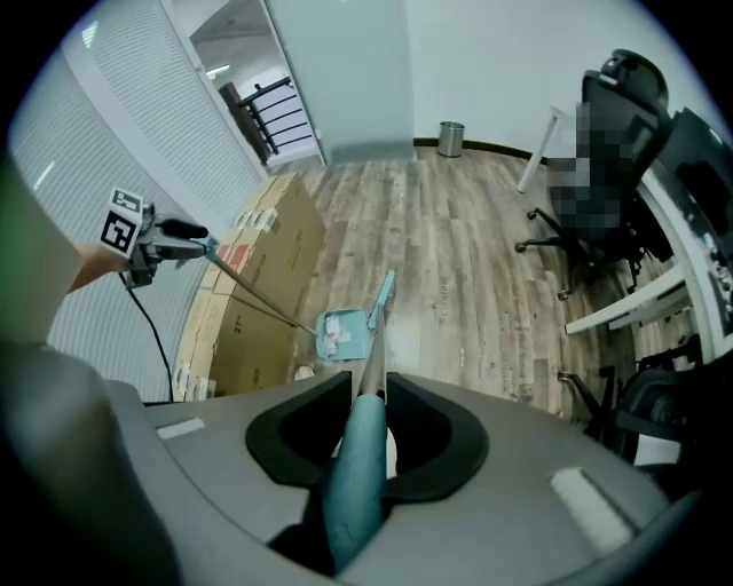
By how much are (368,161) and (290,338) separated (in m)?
1.72

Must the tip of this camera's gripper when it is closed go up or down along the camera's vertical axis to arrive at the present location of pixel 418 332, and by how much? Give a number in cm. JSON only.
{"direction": "down", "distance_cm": 15.2}

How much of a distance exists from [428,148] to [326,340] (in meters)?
2.05

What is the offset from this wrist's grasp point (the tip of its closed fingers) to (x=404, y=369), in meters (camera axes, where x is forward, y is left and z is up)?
(0.621, -0.164, -0.308)

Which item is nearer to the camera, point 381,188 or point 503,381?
point 503,381

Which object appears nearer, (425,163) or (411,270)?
(411,270)

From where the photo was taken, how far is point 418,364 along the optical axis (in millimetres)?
725

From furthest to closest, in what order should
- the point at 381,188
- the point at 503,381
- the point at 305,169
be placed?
the point at 305,169
the point at 381,188
the point at 503,381

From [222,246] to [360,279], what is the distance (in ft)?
2.29

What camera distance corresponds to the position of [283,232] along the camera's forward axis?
72.5 cm

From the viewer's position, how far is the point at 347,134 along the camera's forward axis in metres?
1.27

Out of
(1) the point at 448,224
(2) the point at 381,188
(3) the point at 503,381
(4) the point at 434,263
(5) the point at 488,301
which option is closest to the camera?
(3) the point at 503,381

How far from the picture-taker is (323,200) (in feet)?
4.33

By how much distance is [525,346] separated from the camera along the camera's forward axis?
656mm

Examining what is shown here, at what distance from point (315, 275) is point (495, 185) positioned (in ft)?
5.17

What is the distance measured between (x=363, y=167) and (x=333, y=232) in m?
0.86

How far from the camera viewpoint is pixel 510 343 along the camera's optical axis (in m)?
0.68

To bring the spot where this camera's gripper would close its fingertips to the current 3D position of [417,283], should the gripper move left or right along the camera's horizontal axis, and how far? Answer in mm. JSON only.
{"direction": "right", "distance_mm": 258}

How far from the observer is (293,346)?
84.9 centimetres

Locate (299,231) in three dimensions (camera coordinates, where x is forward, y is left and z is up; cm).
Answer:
(84.9, 37.2, 30.4)

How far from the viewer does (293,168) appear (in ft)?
5.64

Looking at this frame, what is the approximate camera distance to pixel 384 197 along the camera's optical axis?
3.970 feet

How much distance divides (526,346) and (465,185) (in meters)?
1.21

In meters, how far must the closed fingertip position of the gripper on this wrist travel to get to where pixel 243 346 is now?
0.65

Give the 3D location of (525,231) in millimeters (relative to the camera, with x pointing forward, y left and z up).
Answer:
(904, -1055, 391)

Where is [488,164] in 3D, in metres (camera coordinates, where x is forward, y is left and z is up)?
(1.253, -1.149, 1.213)

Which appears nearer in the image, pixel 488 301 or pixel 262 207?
pixel 262 207
